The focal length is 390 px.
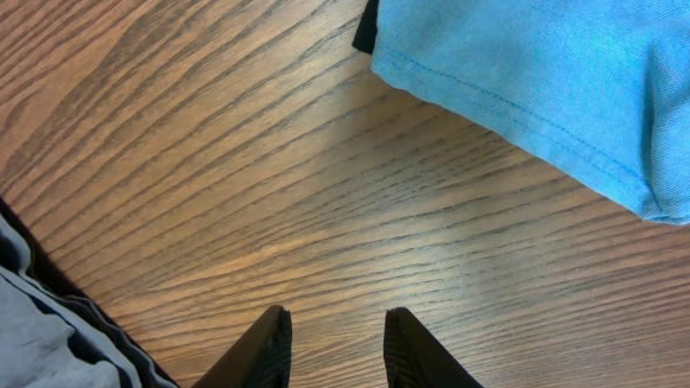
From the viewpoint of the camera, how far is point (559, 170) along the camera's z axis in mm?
159

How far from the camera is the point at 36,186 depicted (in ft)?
0.675

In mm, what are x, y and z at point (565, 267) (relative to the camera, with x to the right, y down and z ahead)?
(102, 34, 180)

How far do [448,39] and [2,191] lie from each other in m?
0.248

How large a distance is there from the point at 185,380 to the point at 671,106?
0.301 m

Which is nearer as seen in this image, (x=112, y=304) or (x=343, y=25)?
(x=343, y=25)

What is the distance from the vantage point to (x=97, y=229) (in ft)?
0.700

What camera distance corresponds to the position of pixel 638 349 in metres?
0.195

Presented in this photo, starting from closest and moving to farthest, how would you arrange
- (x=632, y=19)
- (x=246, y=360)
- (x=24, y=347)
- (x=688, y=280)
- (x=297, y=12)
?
1. (x=246, y=360)
2. (x=632, y=19)
3. (x=297, y=12)
4. (x=688, y=280)
5. (x=24, y=347)

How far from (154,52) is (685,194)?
214 mm

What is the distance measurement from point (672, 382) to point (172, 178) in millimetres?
274

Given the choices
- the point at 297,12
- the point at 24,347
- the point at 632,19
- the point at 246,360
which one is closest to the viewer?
the point at 246,360

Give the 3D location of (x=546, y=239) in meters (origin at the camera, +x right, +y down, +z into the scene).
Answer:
(0.091, 0.020, 0.175)

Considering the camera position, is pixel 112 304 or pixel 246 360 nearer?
pixel 246 360

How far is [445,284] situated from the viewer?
0.194m

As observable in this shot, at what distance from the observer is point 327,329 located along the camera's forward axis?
22.1 centimetres

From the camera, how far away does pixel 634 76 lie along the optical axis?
134 millimetres

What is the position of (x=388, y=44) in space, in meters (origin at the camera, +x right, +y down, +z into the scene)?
(0.015, -0.051, 0.130)

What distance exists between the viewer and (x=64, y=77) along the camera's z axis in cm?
17.3

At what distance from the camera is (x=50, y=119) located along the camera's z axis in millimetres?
185

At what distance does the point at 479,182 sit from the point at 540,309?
78 mm

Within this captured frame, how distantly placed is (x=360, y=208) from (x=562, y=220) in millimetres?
89
